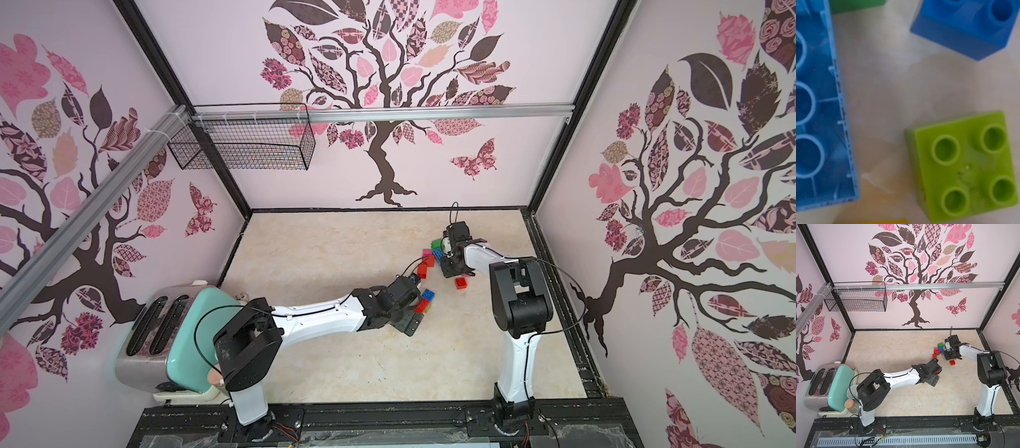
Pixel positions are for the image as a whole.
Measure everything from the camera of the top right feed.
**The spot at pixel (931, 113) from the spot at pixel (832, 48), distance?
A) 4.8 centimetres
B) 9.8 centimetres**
A

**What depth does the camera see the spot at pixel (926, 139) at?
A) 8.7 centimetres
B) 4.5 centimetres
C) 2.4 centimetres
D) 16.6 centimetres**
A

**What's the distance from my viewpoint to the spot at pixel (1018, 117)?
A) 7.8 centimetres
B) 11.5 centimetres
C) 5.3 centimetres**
B

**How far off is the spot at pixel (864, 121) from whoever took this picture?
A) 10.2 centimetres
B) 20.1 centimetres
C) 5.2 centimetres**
A

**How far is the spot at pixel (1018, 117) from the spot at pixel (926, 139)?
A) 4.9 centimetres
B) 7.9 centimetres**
A

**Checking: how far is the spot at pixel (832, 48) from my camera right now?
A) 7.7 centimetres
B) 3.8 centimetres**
A

